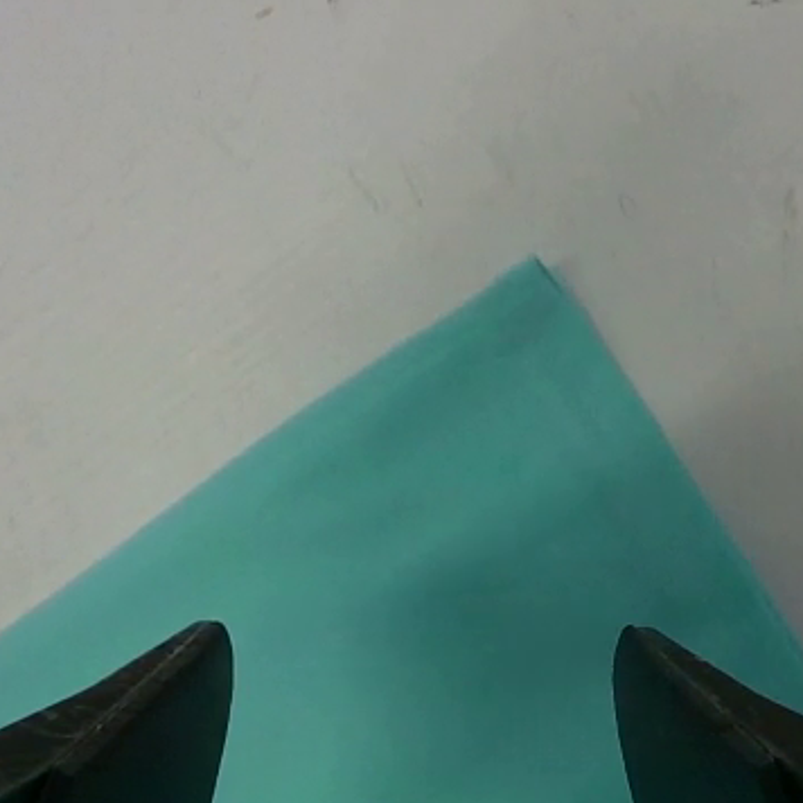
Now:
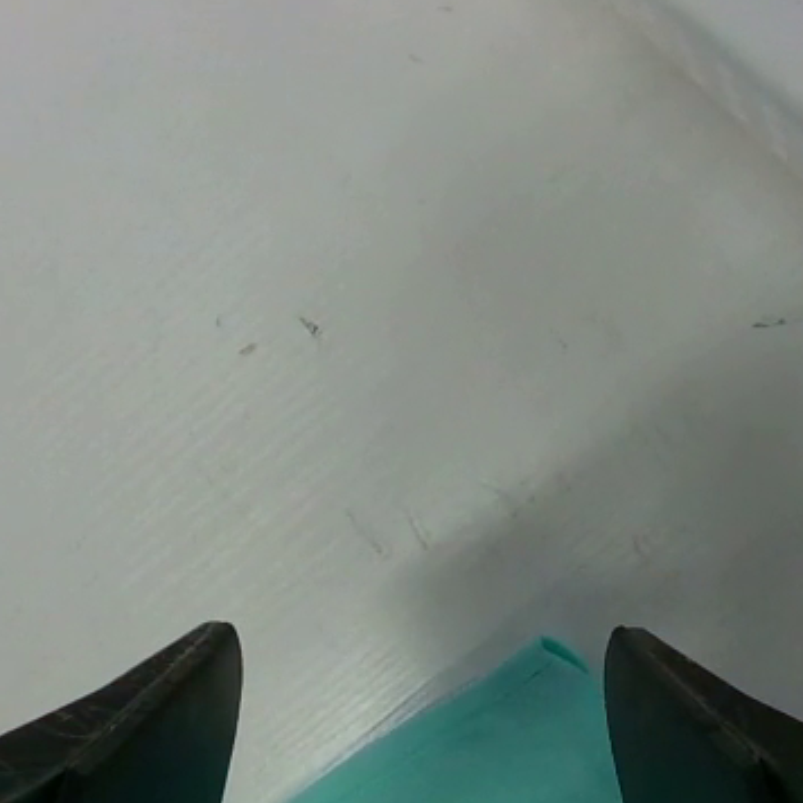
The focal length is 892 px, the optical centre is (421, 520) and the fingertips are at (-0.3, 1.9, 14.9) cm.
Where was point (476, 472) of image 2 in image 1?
[477, 130]
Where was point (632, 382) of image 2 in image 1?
[631, 52]
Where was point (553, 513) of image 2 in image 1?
[545, 171]
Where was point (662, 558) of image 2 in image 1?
[643, 217]
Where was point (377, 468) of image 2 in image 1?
[382, 127]
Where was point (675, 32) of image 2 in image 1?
out of view
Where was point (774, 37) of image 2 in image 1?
out of view
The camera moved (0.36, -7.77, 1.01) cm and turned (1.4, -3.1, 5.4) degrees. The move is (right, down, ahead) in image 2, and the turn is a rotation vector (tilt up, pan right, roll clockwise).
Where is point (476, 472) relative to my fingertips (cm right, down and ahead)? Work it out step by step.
Same point in image 1: (477, 130)
Lens distortion: small
Without the rotation = (477, 130) rotated by (-1.4, 3.1, -5.4) degrees = (489, 149)
Shift in y = 149 - 472 = -323 px
Pixels from centre = 149 - 520 = -371 px
Depth = (focal length * move down - pixels from centre * move ahead) / shift = (892 * (-7.77) - (-371) * 1.01) / (-323) = (-6930.84 - (-374.71)) / (-323) = -6556.13 / (-323) = 20.3 cm
Right of the camera = (x - centre x) * depth / focal length = (476 - 421) * 20.3 / 892 = 1.3 cm
Down from the camera = (y - centre y) * depth / focal length = (472 - 520) * 20.3 / 892 = -1.1 cm
From the fingertips = (right, down, depth) - fingertips = (1.3, -1.1, 20.3) - (-0.3, 1.9, 14.9) = (1.6, -3.0, 5.4) cm
Is that point where the fingertips would close? no
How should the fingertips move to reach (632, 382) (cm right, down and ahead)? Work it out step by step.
Same point in image 1: (631, 52)
Lens distortion: small
Without the rotation = (631, 52) rotated by (-1.4, 3.1, -5.4) degrees = (635, 54)
Shift in y = 54 - 382 = -328 px
Pixels from centre = 54 - 520 = -466 px
Depth = (focal length * move down - pixels from centre * move ahead) / shift = (892 * (-7.77) - (-466) * 1.01) / (-328) = (-6930.84 - (-470.66)) / (-328) = -6460.18 / (-328) = 19.7 cm
Right of the camera = (x - centre x) * depth / focal length = (632 - 421) * 19.7 / 892 = 4.7 cm
Down from the camera = (y - centre y) * depth / focal length = (382 - 520) * 19.7 / 892 = -3.0 cm
From the fingertips = (right, down, depth) - fingertips = (4.7, -3.0, 19.7) - (-0.3, 1.9, 14.9) = (5.0, -4.9, 4.8) cm
Is that point where the fingertips would close? no
